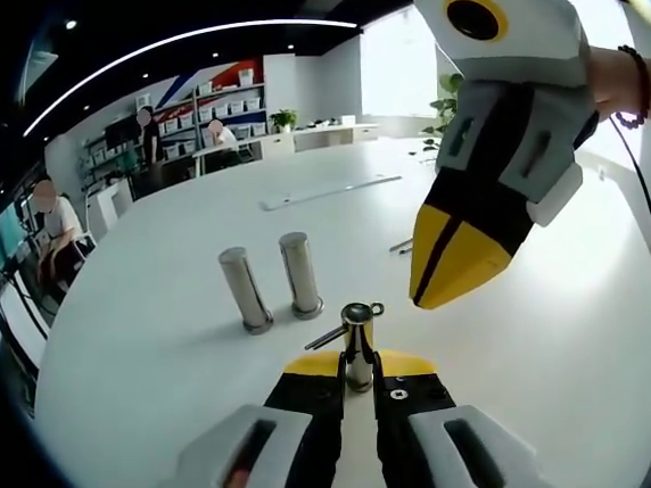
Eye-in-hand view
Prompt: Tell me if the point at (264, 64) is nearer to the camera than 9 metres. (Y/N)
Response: Y.

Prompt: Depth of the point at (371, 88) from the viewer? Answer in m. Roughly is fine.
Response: 3.63 metres.

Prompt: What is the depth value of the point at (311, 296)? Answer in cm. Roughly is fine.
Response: 18 centimetres.

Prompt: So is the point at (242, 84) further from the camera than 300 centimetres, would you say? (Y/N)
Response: Y.

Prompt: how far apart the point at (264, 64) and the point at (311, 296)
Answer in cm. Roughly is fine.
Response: 598 centimetres.

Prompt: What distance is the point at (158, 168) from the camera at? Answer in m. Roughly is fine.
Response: 3.14 metres.

